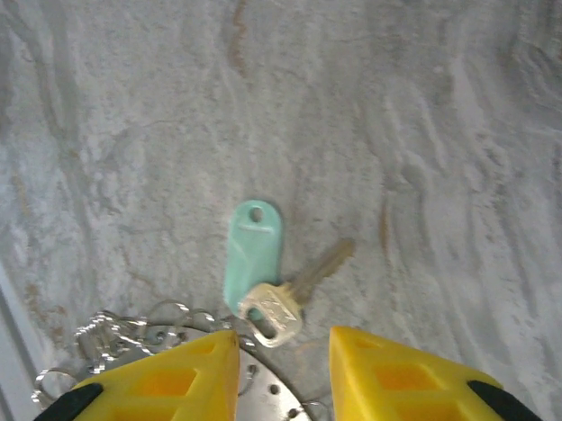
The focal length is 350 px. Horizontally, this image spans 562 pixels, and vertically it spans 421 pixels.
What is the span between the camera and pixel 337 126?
133 millimetres

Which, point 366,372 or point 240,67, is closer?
point 366,372

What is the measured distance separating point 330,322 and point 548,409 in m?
0.074

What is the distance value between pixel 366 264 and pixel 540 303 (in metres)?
0.056

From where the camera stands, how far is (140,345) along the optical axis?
161 mm

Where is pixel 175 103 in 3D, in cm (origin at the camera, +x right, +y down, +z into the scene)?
(-4.6, -4.7, 15.4)

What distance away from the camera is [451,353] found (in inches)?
4.77

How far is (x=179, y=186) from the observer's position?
0.154 m

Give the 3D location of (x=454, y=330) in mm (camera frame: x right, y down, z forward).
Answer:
(60, 42, 121)

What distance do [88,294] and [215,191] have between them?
0.086m

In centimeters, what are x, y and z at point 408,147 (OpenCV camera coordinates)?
(4.5, -2.3, 12.5)

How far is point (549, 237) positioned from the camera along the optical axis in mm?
112

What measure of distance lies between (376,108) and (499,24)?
0.046 metres

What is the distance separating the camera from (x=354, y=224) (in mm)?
131

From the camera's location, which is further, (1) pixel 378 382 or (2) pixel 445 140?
(2) pixel 445 140

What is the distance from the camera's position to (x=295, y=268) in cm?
13.8

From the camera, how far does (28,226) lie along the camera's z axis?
183mm

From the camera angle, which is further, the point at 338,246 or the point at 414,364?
the point at 338,246

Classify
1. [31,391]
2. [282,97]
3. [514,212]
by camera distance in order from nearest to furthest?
[514,212] → [282,97] → [31,391]

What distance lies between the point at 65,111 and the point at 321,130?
0.430ft

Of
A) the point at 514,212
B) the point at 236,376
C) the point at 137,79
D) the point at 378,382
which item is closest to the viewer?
the point at 378,382

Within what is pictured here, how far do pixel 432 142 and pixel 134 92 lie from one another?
0.426 feet

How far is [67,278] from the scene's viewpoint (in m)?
0.175
